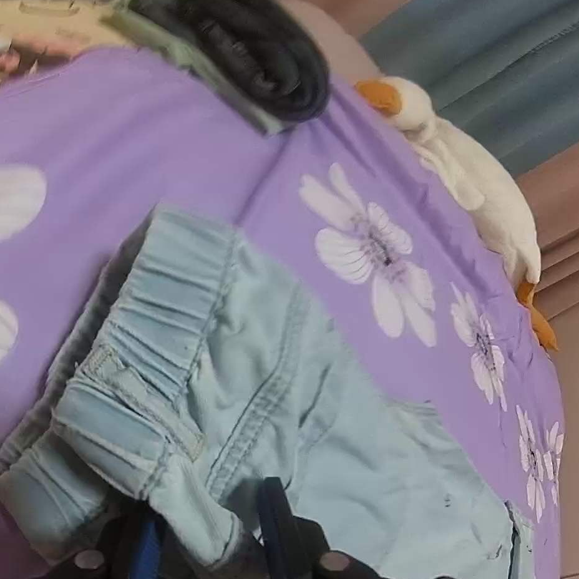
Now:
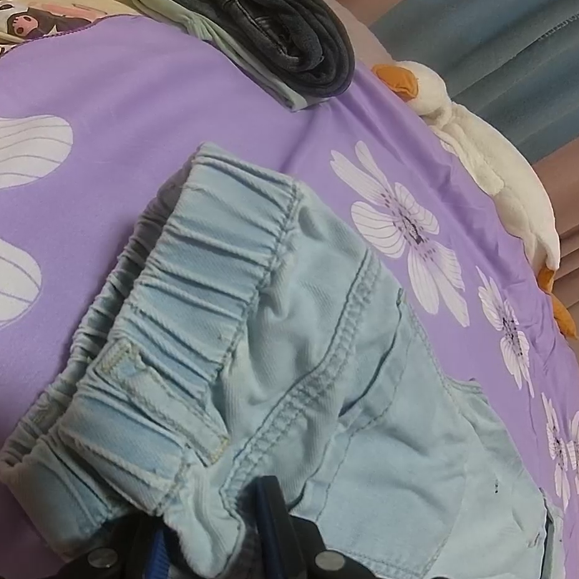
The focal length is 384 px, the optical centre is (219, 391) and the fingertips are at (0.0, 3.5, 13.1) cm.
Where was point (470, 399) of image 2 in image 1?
[423, 421]
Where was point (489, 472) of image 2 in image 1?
[439, 487]
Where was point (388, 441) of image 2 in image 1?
[339, 455]
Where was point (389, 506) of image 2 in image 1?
[340, 517]
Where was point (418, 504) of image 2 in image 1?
[366, 516]
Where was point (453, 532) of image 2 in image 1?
[399, 543]
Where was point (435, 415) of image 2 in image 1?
[377, 432]
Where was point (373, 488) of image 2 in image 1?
[328, 499]
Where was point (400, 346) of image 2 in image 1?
[337, 367]
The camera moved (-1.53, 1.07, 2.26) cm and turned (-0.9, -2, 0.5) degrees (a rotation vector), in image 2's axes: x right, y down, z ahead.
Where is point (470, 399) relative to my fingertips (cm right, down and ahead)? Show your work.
Match in image 1: (423, 421)
Lens distortion: too large to triangulate
Estimated depth ≈ 22.8 cm
Right of the camera ≈ 17.7 cm
Down from the camera ≈ 0.6 cm
Offset = (right, down, depth) - fingertips = (17.7, 0.6, 22.8) - (0.0, 3.5, 13.1) = (17.7, -2.9, 9.7) cm
Is that point where the fingertips would close? no
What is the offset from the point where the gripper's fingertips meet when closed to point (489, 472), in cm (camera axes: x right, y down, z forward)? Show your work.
Match in image 1: (439, 487)
Lens distortion: too large to triangulate
Estimated depth ≈ 21.5 cm
Right of the camera ≈ 18.9 cm
Down from the camera ≈ 5.7 cm
Offset = (right, down, depth) - fingertips = (18.9, 5.7, 21.5) - (0.0, 3.5, 13.1) = (18.9, 2.2, 8.4) cm
Is that point where the fingertips would close? no
